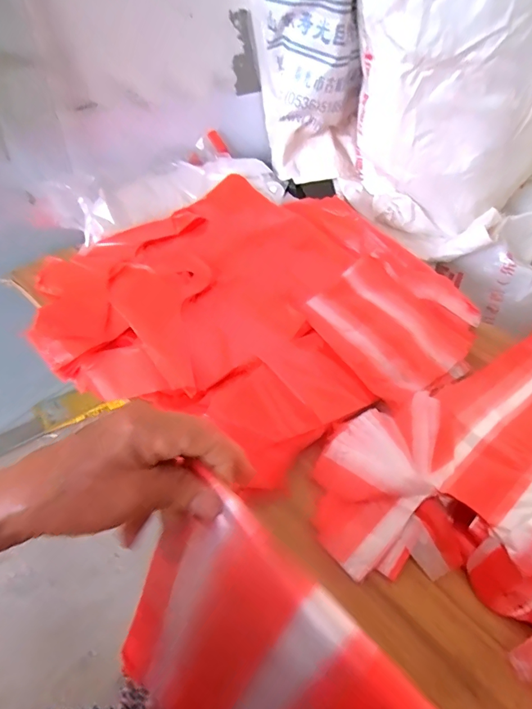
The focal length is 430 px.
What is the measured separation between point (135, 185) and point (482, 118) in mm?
557

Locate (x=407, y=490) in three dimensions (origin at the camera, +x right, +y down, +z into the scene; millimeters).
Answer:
(145, 140, 438)

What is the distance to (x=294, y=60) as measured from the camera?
67.0 cm

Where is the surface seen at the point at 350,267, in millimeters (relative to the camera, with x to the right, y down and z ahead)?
(126, -130, 642)

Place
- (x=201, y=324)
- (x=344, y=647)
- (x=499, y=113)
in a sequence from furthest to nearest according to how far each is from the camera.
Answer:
(x=499, y=113) → (x=201, y=324) → (x=344, y=647)

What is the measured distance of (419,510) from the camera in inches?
17.67

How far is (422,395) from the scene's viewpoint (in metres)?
0.492

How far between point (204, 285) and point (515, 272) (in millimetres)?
533

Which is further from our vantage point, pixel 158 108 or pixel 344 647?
pixel 158 108

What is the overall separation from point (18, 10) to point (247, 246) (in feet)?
1.251

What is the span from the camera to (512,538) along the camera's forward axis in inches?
15.26

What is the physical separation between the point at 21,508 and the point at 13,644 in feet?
2.371

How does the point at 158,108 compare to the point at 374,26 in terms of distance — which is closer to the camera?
the point at 374,26

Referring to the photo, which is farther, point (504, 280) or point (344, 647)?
point (504, 280)

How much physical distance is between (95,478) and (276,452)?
28.7 centimetres

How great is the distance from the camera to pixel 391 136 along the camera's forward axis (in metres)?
0.692

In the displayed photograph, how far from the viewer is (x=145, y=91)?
0.662m

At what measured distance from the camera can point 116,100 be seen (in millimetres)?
640

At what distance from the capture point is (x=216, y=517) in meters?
0.246

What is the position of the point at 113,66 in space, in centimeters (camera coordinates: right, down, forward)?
(-21.5, -40.6, 60.2)

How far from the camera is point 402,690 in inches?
7.33

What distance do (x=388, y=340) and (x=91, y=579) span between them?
663 millimetres

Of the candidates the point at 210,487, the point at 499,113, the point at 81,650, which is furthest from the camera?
the point at 81,650
